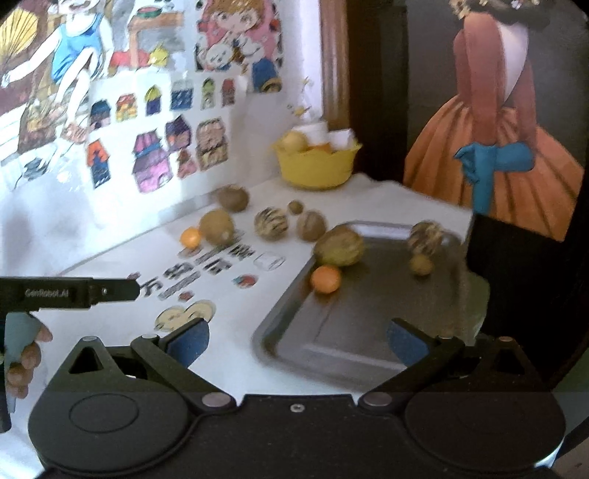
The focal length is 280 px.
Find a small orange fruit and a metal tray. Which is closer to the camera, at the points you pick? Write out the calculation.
Small orange fruit: pixel (326, 278), depth ≈ 31.2 cm
Metal tray: pixel (332, 338), depth ≈ 26.3 cm
Compare the depths: 26.3 < 31.2
Closer to the camera: metal tray
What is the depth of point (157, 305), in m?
0.31
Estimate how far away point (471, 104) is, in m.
0.59
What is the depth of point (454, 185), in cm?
74.4
